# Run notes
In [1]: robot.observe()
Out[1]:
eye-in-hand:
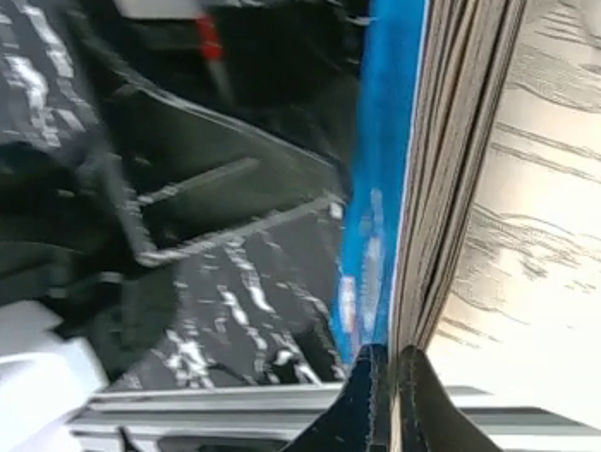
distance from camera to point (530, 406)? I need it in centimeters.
It's 37.6 centimetres away.
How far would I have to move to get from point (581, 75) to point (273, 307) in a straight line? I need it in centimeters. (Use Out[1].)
Just about 28.4 centimetres.
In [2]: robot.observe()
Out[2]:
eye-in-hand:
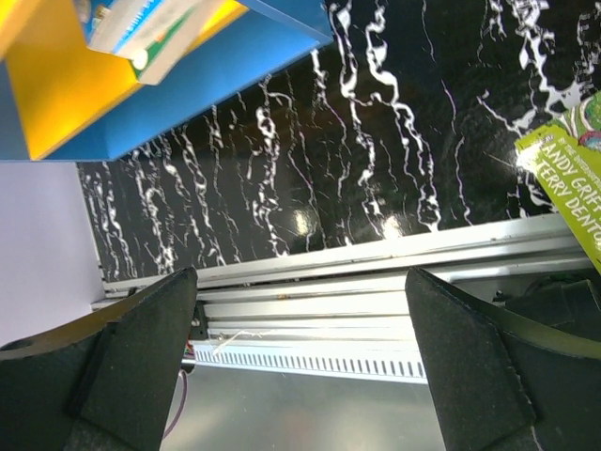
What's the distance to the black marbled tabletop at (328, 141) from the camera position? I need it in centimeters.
Maybe 44.4 centimetres.
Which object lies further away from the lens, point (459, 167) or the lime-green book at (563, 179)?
That's point (459, 167).
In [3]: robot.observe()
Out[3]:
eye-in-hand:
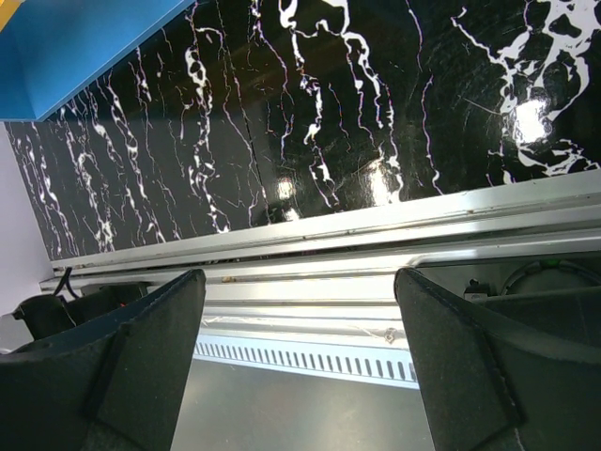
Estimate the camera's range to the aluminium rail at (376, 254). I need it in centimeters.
Somewhere near 33.0 centimetres.
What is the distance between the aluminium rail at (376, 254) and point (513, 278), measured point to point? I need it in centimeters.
Estimated: 11.1 centimetres.
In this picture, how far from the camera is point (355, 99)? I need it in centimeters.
30.4 centimetres.
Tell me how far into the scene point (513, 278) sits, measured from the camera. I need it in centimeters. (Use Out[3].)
I'd say 25.7 centimetres.
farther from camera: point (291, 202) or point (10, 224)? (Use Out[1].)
Point (10, 224) is further.
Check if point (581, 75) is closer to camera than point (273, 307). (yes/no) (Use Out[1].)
Yes.
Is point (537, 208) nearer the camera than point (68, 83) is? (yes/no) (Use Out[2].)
Yes.
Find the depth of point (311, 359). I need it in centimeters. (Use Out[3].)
39.8 centimetres or so.
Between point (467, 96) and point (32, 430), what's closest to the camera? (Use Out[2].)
Point (32, 430) is closer.
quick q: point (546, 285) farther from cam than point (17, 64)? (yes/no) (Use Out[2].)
No.
